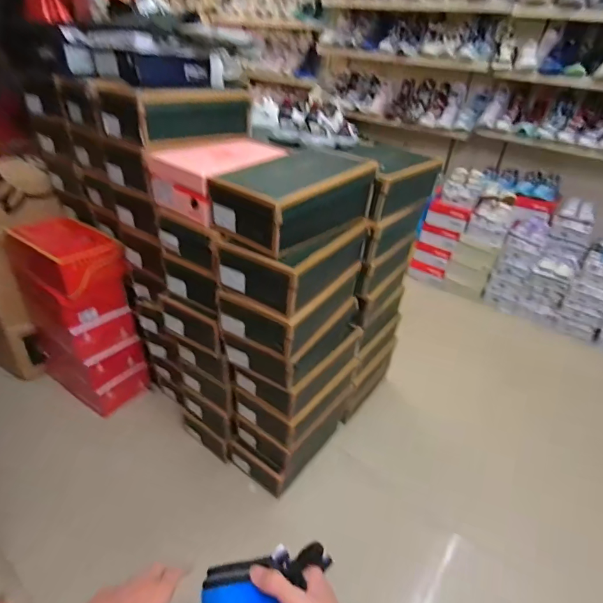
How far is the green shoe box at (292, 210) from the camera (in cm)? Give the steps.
Opposite edges: (212, 223), (377, 171)
Real size ≈ 36.4 cm
Apparent size = √((377 − 212)² + (223 − 171)²) = 173 px
Focal length ≈ 390 px
Depth = focal length × real size / apparent size = 390 × 36.4 / 173 = 82.1 cm
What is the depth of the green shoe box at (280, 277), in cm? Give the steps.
Opposite edges: (219, 279), (362, 258)
Real size ≈ 32.2 cm
Apparent size = √((362 − 219)² + (279 − 258)²) = 145 px
Depth = focal length × real size / apparent size = 390 × 32.2 / 145 = 86.6 cm
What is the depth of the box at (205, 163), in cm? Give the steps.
Opposite edges: (148, 174), (288, 153)
Real size ≈ 32.1 cm
Apparent size = √((288 − 148)² + (174 − 153)²) = 142 px
Depth = focal length × real size / apparent size = 390 × 32.1 / 142 = 88.2 cm
